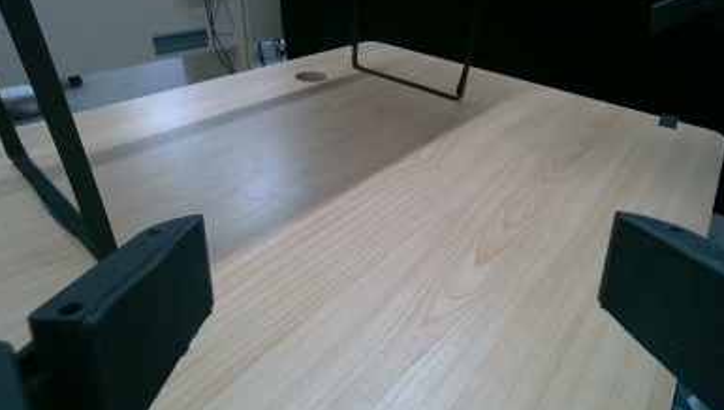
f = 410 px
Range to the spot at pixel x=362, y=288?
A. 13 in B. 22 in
A
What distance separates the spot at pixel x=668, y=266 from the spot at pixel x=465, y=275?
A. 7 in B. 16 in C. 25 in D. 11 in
D
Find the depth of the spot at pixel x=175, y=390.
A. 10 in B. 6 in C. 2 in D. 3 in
A
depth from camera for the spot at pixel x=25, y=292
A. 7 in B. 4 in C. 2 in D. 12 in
D
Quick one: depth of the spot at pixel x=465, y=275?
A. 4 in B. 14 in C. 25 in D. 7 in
B
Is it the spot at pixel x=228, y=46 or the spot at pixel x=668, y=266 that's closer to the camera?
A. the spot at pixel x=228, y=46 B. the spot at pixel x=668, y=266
B
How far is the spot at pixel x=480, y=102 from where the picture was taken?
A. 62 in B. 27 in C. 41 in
B
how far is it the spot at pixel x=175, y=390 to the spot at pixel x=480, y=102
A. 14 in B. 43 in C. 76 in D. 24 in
D
